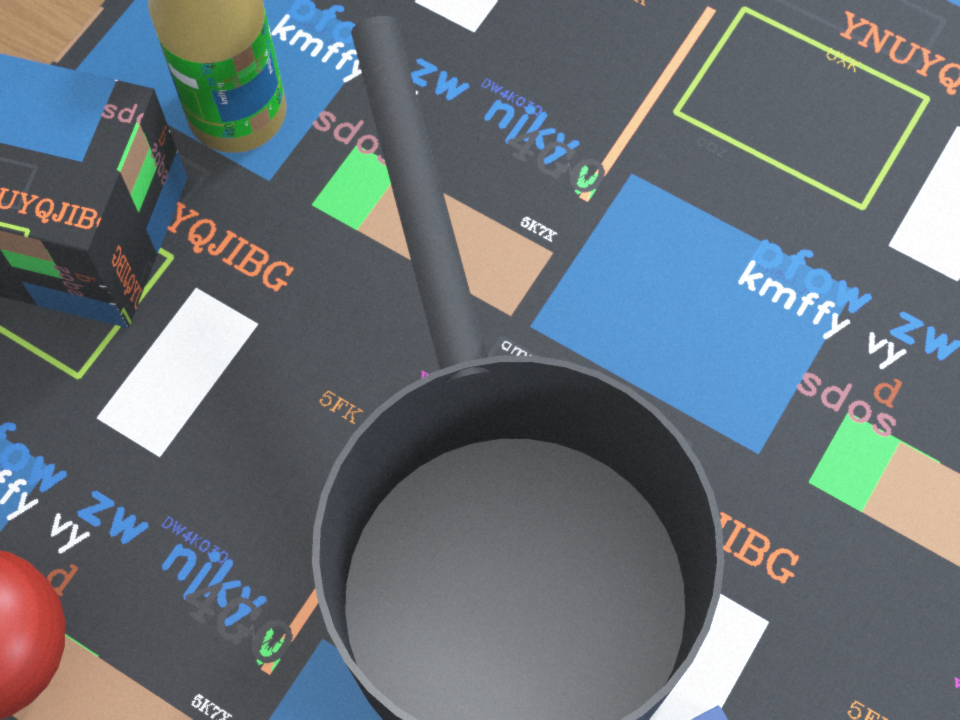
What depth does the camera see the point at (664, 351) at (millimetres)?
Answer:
764
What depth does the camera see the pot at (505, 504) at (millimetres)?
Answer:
730
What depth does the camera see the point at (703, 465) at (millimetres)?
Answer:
741
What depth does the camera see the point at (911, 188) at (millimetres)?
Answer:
799
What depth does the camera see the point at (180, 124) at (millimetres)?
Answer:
818
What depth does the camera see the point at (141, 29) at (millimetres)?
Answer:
843
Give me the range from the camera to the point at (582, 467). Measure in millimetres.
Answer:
737
